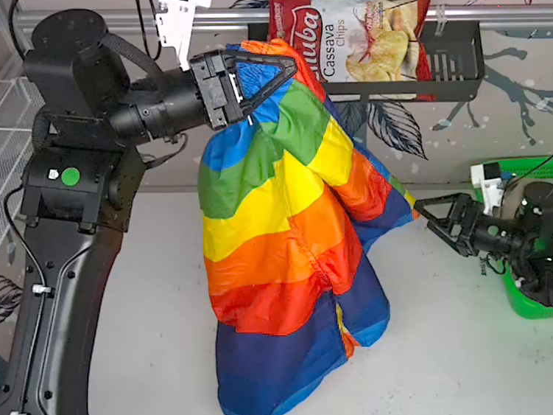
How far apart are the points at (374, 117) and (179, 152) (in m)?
0.714
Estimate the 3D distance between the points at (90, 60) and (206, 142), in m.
0.242
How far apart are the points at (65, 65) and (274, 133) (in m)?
0.207
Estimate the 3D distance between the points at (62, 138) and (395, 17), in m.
0.604
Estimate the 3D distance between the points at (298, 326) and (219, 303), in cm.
15.4
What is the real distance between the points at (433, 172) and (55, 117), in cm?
95.9
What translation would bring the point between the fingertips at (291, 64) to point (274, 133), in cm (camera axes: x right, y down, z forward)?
-1.8, 6.7, 1.1
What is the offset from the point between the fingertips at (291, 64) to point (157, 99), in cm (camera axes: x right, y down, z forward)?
-11.7, 4.8, -5.5
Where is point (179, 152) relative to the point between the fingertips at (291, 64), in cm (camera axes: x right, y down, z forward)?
-11.0, 9.0, -1.0
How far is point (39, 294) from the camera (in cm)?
42.3
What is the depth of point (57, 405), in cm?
41.5
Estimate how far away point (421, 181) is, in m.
1.281
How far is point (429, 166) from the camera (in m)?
1.258
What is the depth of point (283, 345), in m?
0.716
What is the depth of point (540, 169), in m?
0.859
